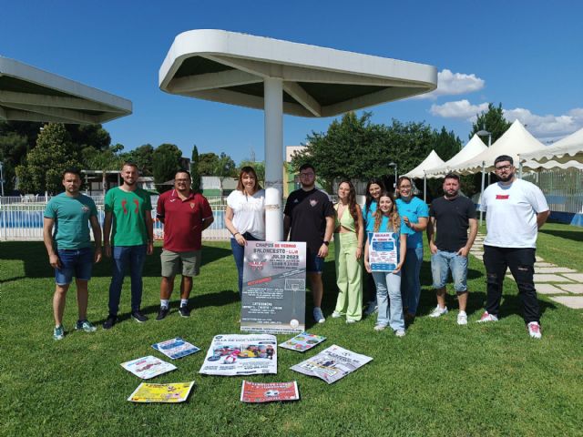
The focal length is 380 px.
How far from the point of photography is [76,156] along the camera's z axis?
1620 inches

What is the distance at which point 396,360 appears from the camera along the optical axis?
3.69m

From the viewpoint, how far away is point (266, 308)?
4.66 meters

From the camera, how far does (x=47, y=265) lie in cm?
852

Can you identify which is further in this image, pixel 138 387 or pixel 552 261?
pixel 552 261

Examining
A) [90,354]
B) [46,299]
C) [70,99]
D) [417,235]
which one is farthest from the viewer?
[70,99]

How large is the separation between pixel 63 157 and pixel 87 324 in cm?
4038

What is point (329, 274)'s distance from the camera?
7.57m

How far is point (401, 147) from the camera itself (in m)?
32.6

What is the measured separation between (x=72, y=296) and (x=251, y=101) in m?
4.80

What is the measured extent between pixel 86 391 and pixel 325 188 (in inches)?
1341

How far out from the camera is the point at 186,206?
4.90 meters

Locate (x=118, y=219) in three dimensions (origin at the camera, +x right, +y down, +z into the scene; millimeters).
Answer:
(-2094, 17, 4625)

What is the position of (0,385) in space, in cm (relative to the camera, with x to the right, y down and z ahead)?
(-245, 141, 321)

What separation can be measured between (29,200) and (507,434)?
1266 inches

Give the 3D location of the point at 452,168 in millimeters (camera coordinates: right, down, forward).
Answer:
(7991, -2468, 18953)

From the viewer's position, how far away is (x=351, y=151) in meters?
32.9

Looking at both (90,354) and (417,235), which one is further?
(417,235)

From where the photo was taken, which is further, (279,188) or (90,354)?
(279,188)

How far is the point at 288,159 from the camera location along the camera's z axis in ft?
176

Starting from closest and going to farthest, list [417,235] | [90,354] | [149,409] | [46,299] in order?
[149,409], [90,354], [417,235], [46,299]

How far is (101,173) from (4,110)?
44.8 m

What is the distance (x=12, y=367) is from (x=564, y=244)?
43.2ft
